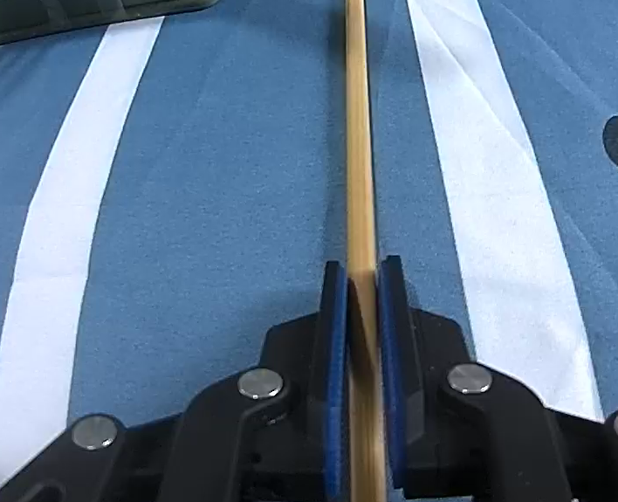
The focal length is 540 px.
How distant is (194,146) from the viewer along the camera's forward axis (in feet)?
0.552

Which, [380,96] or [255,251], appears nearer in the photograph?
[255,251]

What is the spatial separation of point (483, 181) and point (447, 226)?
0.019 m

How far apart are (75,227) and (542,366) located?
139 mm

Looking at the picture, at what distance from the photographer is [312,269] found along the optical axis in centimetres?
14.0

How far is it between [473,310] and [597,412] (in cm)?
4.0

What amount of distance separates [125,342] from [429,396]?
0.089 metres

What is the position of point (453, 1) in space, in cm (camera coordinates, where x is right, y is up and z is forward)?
(5.6, 9.6, 18.7)

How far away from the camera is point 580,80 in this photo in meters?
0.158

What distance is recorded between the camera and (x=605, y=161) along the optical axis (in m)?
0.141

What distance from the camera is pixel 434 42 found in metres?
0.177

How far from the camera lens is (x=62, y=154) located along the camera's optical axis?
17.5cm

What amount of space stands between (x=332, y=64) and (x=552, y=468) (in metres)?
0.153

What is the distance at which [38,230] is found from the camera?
0.526 ft

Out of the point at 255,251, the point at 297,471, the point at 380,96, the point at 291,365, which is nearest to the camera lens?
the point at 297,471

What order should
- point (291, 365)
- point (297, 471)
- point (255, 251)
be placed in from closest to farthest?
point (297, 471) < point (291, 365) < point (255, 251)

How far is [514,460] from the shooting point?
62mm

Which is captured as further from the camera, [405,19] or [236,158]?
[405,19]

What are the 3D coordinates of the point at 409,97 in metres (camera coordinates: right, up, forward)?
(0.032, 0.049, 0.165)

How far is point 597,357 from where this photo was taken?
0.115 meters

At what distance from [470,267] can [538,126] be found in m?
0.055

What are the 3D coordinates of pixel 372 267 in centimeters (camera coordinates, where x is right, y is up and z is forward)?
(1.6, -0.4, 13.2)
